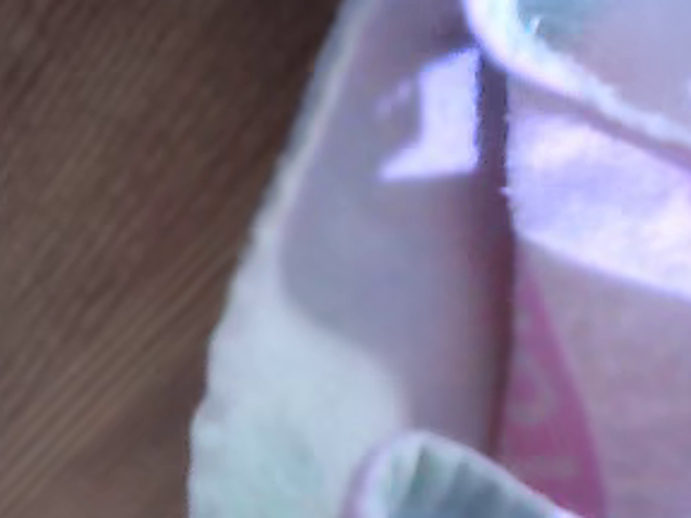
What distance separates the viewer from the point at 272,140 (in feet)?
0.561

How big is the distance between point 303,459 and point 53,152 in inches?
2.48

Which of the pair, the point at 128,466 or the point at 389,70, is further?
the point at 128,466

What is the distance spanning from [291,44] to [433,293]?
0.043 m

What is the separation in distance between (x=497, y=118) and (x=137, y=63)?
53 mm

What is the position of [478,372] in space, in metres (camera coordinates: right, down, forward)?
(0.021, 0.018, 0.167)

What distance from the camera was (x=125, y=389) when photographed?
0.601 feet

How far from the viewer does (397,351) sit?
0.157 metres

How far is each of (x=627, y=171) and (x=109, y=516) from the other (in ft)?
0.358

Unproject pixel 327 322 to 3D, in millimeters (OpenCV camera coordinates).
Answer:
(-3, 9, 151)

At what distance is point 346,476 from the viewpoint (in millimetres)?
141

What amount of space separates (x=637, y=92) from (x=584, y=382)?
0.042 meters

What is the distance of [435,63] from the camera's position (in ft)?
0.498

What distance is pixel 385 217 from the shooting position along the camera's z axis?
0.519 ft

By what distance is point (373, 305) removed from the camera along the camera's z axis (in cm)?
15.6

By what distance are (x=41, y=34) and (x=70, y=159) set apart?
1.9 cm

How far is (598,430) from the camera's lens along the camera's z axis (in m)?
0.158

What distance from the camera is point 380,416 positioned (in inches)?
5.91

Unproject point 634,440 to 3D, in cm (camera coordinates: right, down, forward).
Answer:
(4.1, 2.6, 15.4)

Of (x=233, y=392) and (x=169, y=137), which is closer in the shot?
(x=233, y=392)

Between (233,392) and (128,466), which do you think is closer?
(233,392)
